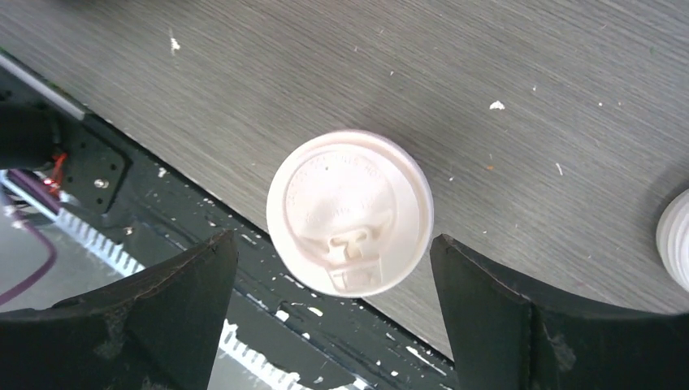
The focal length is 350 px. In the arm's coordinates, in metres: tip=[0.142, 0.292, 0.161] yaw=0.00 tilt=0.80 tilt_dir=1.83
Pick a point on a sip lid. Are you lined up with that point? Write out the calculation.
Sip lid: pixel (350, 206)
Where the gripper would land, going straight down: (348, 229)
Error right in the picture ≈ 0.000 m
Error up in the picture ≈ 0.011 m
Picture right, in the arm's axes = (cos(yaw), sin(yaw)) = (cos(0.00), sin(0.00)) = (1.000, 0.000)
Picture up, in the arm's axes = (-sin(yaw), cos(yaw)) = (0.000, 1.000)
Move = error right · picture right + error up · picture up = 0.000 · (1.000, 0.000) + 0.011 · (0.000, 1.000) = (0.000, 0.011) m
New position = tip + move = (0.142, 0.292) + (0.000, 0.011) = (0.142, 0.303) m
Distance to move = √(0.000² + 0.011²) = 0.011 m
Lined up (within 0.02 m)? 0.011 < 0.02, so yes
